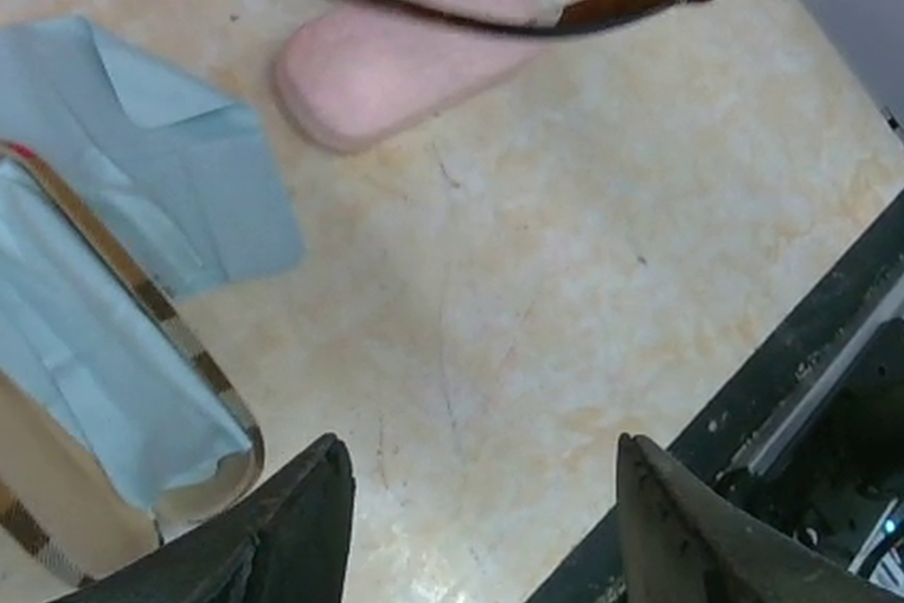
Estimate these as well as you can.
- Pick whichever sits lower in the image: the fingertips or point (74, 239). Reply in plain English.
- In the image, the fingertips appear lower than point (74, 239).
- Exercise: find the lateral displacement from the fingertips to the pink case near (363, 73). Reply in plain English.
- I'd say 2.3 inches left.
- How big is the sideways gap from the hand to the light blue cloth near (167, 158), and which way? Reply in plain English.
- I'd say 5.6 inches left.
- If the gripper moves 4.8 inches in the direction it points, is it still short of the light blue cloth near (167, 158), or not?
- Yes
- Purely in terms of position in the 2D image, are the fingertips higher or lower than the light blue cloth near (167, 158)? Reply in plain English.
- The fingertips are lower in the 2D image.
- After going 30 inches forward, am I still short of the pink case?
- No
